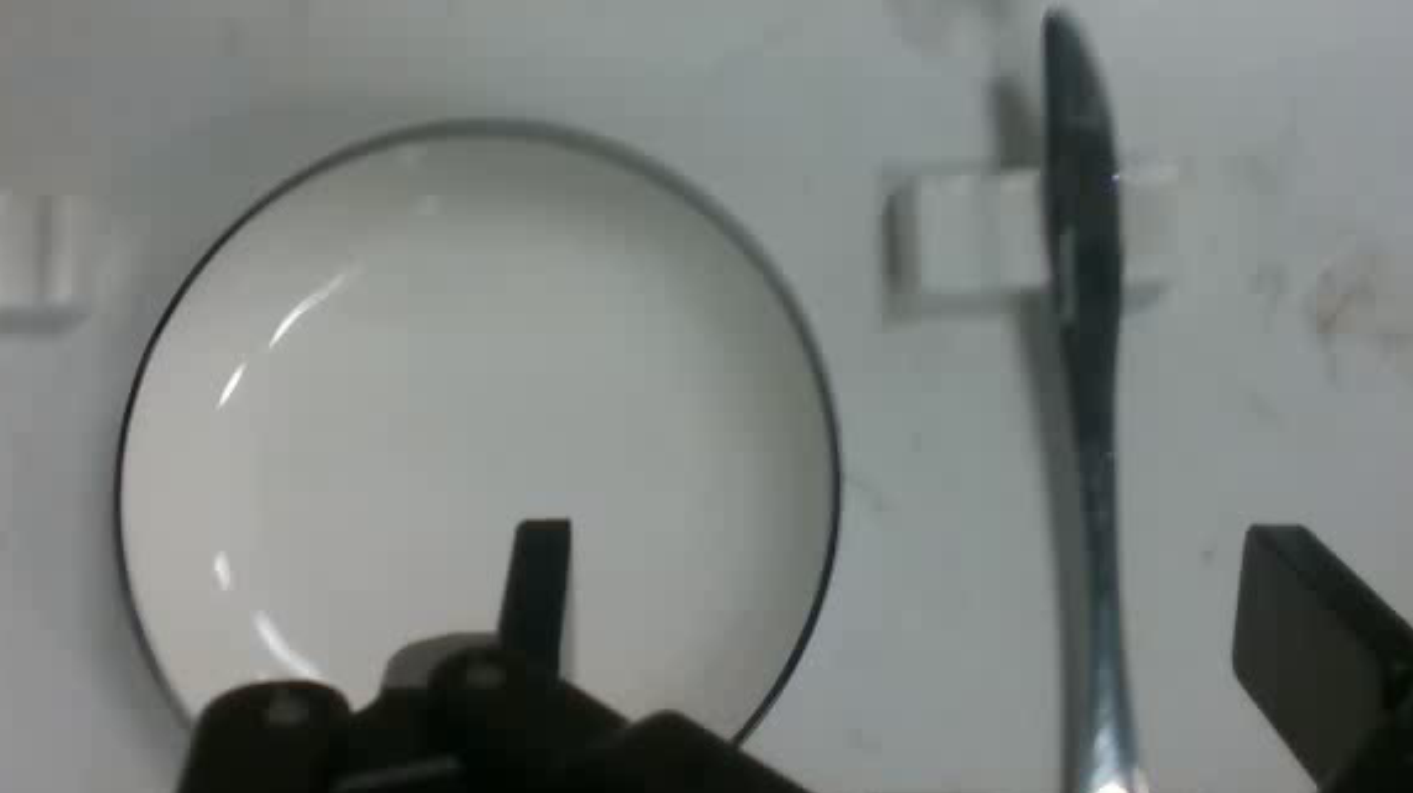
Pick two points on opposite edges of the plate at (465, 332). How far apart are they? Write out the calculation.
Actual size ~ 18.5 cm
Edges: (129, 411), (832, 439)
Size in pixels = sqrt((832 - 129)**2 + (439 - 411)**2) = 704 px
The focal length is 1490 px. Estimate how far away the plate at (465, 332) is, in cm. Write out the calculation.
Depth = focal length * actual size / size in pixels = 1490 * 18.5 / 704 = 39.2 cm
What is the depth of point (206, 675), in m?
0.390
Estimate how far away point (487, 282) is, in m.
0.415
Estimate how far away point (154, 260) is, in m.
0.417
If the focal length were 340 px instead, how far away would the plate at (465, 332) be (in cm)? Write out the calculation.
Depth = focal length * actual size / size in pixels = 340 * 18.5 / 704 = 8.9 cm
